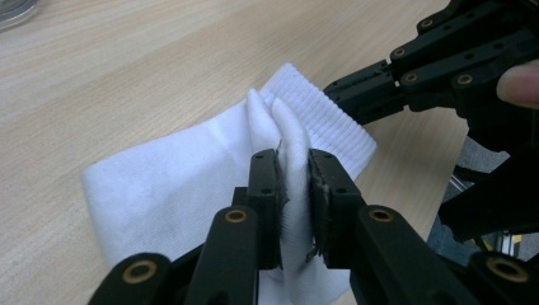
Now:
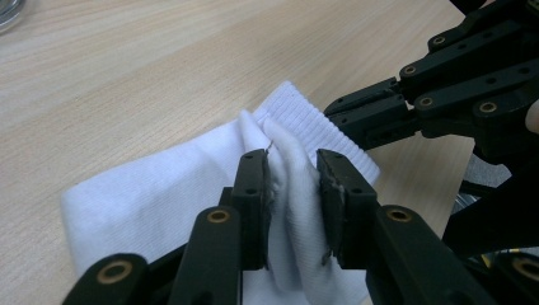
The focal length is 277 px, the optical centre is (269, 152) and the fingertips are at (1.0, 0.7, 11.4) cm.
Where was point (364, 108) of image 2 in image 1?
[355, 86]
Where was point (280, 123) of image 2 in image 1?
[283, 102]
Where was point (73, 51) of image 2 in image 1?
[87, 39]
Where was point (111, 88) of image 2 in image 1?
[123, 72]
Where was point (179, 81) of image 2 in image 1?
[186, 66]
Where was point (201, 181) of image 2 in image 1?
[210, 164]
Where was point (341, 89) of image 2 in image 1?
[340, 71]
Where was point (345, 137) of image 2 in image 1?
[343, 114]
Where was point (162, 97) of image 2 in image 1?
[170, 80]
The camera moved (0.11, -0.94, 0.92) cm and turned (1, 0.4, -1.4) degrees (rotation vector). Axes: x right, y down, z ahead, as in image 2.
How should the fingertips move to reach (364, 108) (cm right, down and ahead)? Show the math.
Same point in image 1: (355, 86)
Lens distortion: small
Corrected for the turn = (355, 86) rotated by (-1, -0.4, 1.4) degrees = (354, 93)
Parallax in y = 93 - 108 = -15 px
Pixels from centre = 93 - 152 = -59 px
Depth = (focal length * move down - pixels from centre * move ahead) / parallax = (277 * (-0.94) - (-59) * 0.92) / (-15) = (-260.38 - (-54.28)) / (-15) = -206.1 / (-15) = 13.7 cm
Right of the camera = (x - centre x) * depth / focal length = (364 - 269) * 13.7 / 277 = 4.7 cm
Down from the camera = (y - centre y) * depth / focal length = (108 - 152) * 13.7 / 277 = -2.2 cm
From the fingertips = (right, down, depth) - fingertips = (4.7, -2.2, 13.7) - (1.0, 0.7, 11.4) = (3.7, -2.9, 2.3) cm
Is that point where the fingertips would close? no
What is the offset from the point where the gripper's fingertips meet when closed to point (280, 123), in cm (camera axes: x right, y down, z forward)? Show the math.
Same point in image 1: (283, 102)
Lens distortion: small
Corrected for the turn = (283, 102) rotated by (-1, -0.4, 1.4) degrees = (282, 107)
Parallax in y = 107 - 123 = -16 px
Pixels from centre = 107 - 152 = -45 px
Depth = (focal length * move down - pixels from centre * move ahead) / parallax = (277 * (-0.94) - (-45) * 0.92) / (-16) = (-260.38 - (-41.4)) / (-16) = -218.98 / (-16) = 13.7 cm
Right of the camera = (x - centre x) * depth / focal length = (280 - 269) * 13.7 / 277 = 0.5 cm
Down from the camera = (y - centre y) * depth / focal length = (123 - 152) * 13.7 / 277 = -1.4 cm
From the fingertips = (right, down, depth) - fingertips = (0.5, -1.4, 13.7) - (1.0, 0.7, 11.4) = (-0.5, -2.1, 2.3) cm
Is that point where the fingertips would close? no
